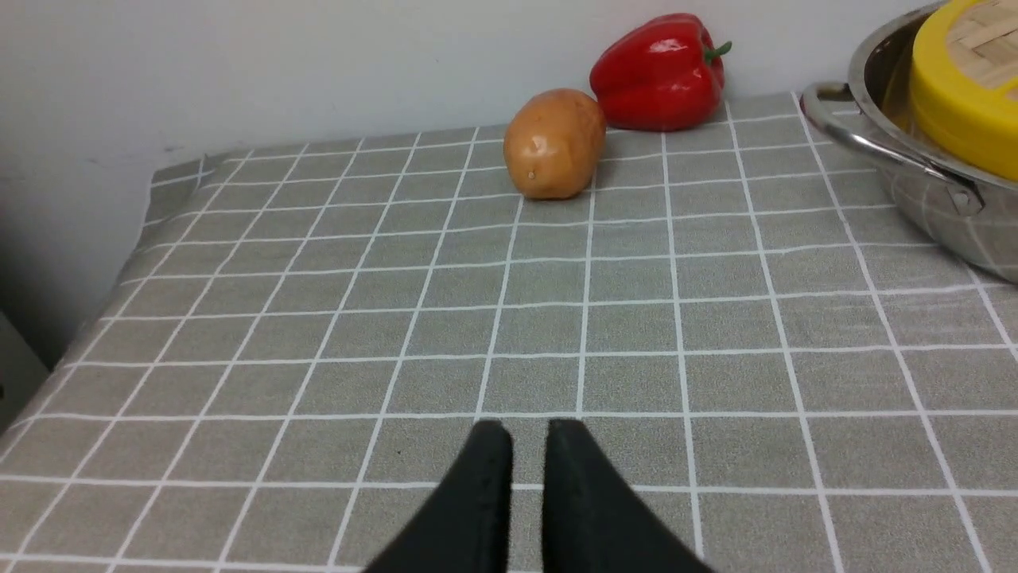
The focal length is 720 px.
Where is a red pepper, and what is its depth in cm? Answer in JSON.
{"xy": [658, 72], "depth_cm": 47.7}
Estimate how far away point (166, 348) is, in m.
0.40
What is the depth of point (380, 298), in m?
0.41
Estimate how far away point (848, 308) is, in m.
0.35
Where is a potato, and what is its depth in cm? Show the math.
Location: (555, 142)
Edge pixels: (555, 89), (555, 199)
Apparent size = 199 − 89 = 110 px
Physical size ≈ 7.1 cm
Depth = focal length × physical size ÷ apparent size = 720 × 7.1 ÷ 110 = 46.5 cm
